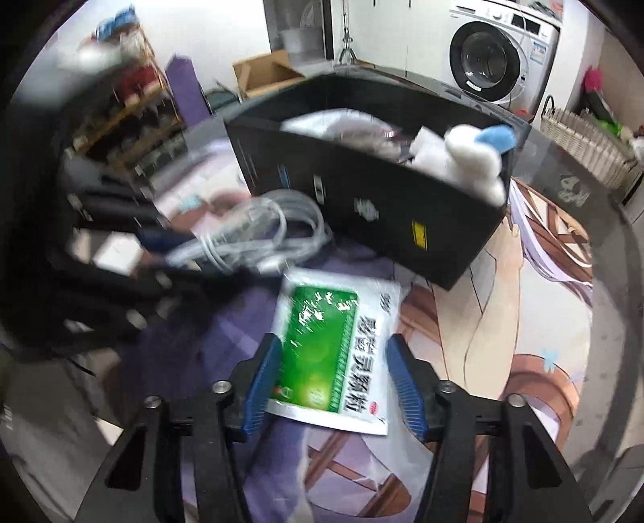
farthest of the spot at pixel (168, 184) and the spot at pixel (181, 106): the spot at pixel (181, 106)
the spot at pixel (181, 106) → the spot at pixel (352, 406) length: 52.3 inches
camera-nearest of the spot at pixel (463, 449) and the spot at pixel (415, 305): the spot at pixel (463, 449)
depth at the spot at pixel (418, 107): 6.0 inches
